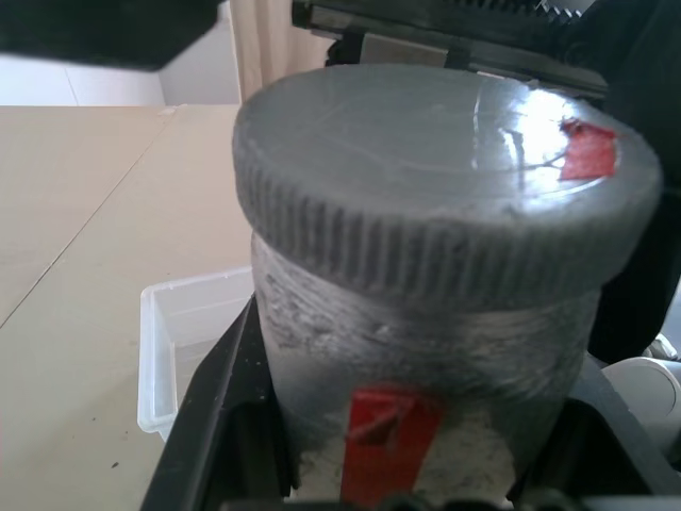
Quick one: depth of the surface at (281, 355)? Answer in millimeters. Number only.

59

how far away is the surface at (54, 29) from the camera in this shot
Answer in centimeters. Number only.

8.8

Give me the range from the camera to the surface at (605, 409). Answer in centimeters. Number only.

6.1

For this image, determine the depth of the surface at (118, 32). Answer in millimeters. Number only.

98

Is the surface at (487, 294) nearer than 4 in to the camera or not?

yes

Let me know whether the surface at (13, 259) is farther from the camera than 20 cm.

yes

